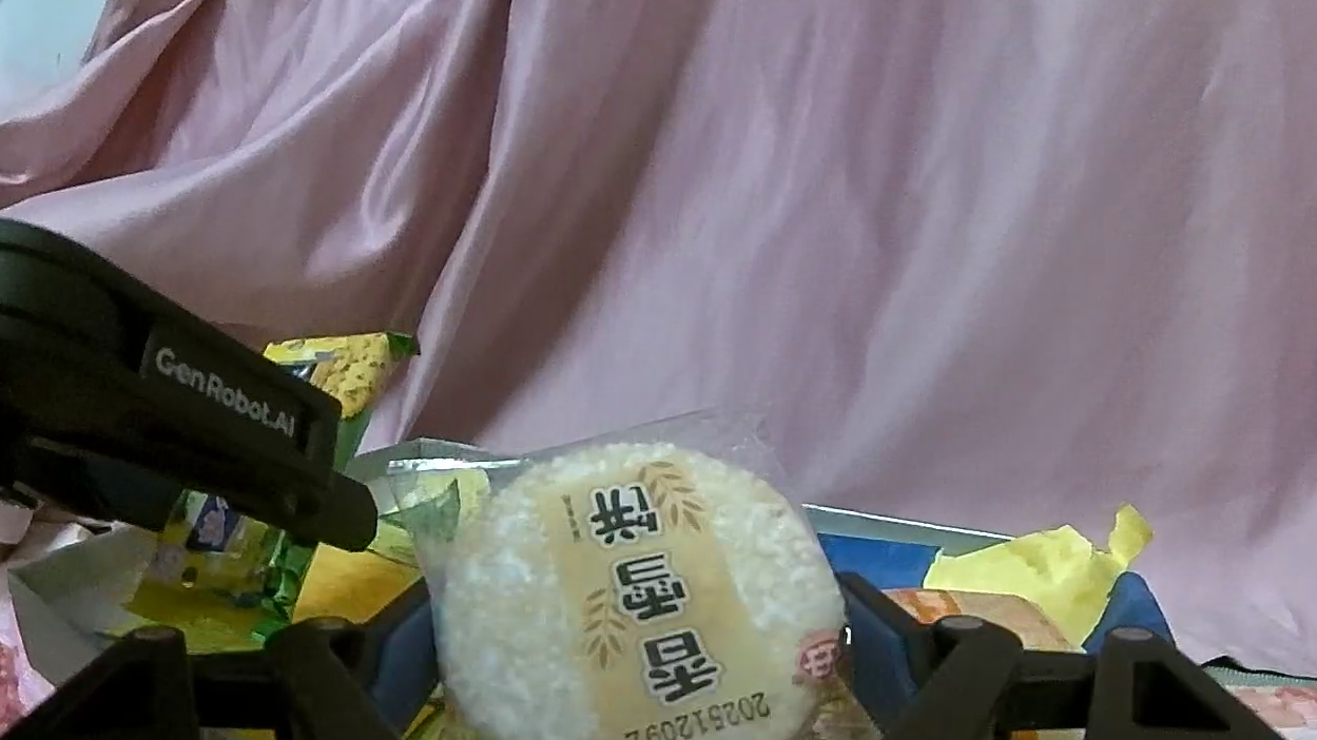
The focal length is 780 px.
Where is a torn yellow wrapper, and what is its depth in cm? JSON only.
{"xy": [1056, 568], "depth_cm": 28.6}
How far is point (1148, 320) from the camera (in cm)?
36.1
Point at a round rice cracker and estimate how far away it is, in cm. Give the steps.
Location: (511, 654)
Edge pixels: (448, 560), (793, 673)
Size in pixels = √((793 - 448)² + (673 - 560)²) = 363 px
True size ≈ 5.5 cm
Depth = focal length · true size / size in pixels = 780 · 5.5 / 363 = 11.8 cm
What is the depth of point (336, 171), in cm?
35.8
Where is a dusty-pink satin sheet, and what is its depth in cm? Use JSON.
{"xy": [974, 73], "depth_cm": 35.4}
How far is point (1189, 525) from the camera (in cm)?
38.7
